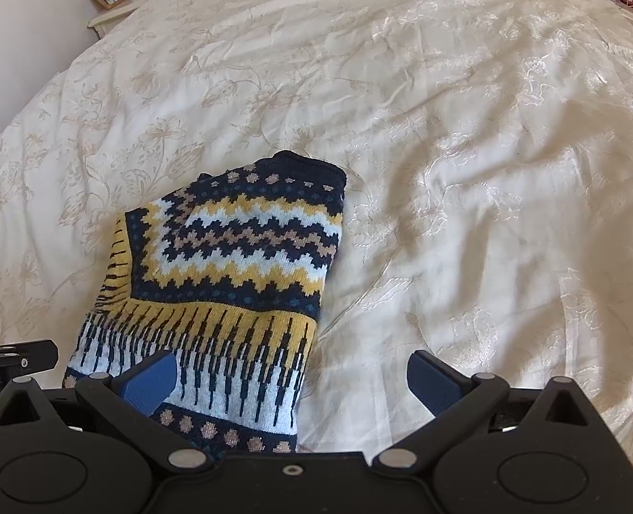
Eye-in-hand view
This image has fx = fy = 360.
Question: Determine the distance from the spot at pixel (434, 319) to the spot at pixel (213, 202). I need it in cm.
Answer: 22.2 centimeters

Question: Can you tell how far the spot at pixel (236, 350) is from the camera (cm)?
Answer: 23.4 centimeters

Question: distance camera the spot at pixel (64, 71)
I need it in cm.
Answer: 64.9 centimeters

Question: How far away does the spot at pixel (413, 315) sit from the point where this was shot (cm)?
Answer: 27.6 centimeters

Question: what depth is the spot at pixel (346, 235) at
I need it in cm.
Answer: 32.0 centimeters

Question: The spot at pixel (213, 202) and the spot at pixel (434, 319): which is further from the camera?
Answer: the spot at pixel (213, 202)

